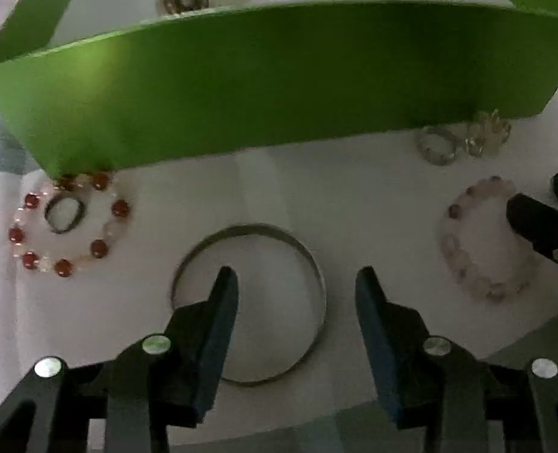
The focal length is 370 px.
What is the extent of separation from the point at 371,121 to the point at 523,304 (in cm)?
10.7

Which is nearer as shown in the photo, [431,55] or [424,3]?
[424,3]

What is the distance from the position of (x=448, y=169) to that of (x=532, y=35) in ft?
0.248

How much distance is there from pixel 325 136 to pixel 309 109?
0.070 feet

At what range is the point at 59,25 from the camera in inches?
6.16

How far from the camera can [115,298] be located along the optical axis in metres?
0.135

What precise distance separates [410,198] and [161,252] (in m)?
0.106

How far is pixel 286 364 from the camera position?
125 mm

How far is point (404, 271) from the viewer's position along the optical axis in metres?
0.139

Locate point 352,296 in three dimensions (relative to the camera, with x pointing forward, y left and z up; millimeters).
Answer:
(136, -27, -27)

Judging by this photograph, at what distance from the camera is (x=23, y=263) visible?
137mm

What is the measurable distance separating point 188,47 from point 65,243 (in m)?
0.100

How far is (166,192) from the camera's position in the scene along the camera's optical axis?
0.155 m

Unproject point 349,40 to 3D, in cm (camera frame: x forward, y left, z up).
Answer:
(11.3, -2.4, 6.3)

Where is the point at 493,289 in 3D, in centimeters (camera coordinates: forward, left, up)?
(13.4, -8.8, -2.9)

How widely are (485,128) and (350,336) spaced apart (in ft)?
0.409

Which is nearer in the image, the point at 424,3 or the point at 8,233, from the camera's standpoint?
the point at 424,3

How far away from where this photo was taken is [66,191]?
0.507ft

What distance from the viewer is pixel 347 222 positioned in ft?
0.487

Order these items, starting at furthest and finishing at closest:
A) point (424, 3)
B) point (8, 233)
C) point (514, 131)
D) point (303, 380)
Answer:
point (514, 131), point (8, 233), point (303, 380), point (424, 3)

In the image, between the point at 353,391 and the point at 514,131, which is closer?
the point at 353,391

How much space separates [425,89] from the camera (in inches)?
5.63

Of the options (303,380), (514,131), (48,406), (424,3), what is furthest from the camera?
(514,131)
